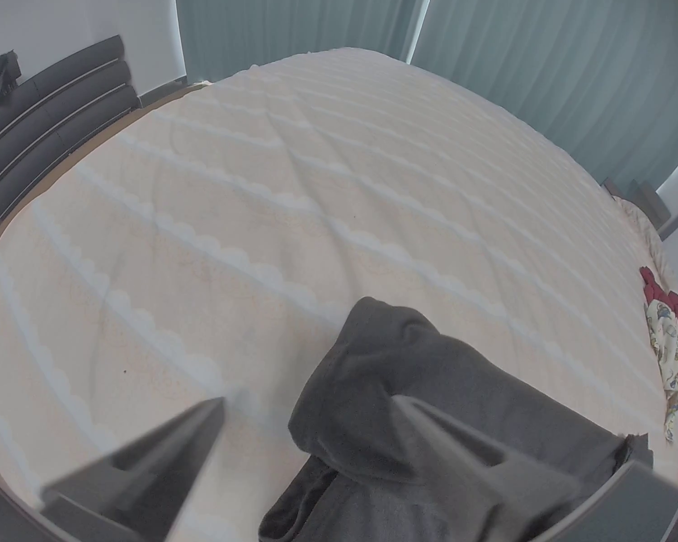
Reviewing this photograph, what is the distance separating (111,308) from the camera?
0.121 metres

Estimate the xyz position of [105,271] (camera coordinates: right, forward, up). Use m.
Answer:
(-0.184, 0.133, 0.003)

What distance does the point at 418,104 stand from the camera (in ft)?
1.507

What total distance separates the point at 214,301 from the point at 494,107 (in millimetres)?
1115

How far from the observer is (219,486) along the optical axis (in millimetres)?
88

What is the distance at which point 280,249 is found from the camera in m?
0.177

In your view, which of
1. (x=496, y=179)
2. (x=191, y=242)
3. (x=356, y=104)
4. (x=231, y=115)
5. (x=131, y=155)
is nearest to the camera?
(x=191, y=242)

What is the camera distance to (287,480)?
0.099m

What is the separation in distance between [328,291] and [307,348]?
1.73 inches

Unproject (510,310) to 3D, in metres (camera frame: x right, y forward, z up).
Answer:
(0.166, 0.200, -0.035)

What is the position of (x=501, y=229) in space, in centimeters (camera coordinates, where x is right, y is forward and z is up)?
(20.2, 26.4, 5.2)

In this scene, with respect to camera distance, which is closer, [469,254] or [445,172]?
[469,254]

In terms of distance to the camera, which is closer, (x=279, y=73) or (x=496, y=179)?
(x=496, y=179)

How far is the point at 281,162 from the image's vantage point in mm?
237

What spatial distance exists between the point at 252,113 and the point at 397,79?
51.9 centimetres

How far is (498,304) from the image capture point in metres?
0.200

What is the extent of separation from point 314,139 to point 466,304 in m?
0.251

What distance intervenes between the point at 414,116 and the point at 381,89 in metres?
0.146

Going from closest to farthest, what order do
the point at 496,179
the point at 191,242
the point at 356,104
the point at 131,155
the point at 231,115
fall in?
the point at 191,242, the point at 131,155, the point at 231,115, the point at 496,179, the point at 356,104

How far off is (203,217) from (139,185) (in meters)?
0.099

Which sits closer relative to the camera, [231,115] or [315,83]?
[231,115]

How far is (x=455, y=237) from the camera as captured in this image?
0.231m

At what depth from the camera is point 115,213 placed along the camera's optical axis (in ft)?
0.529
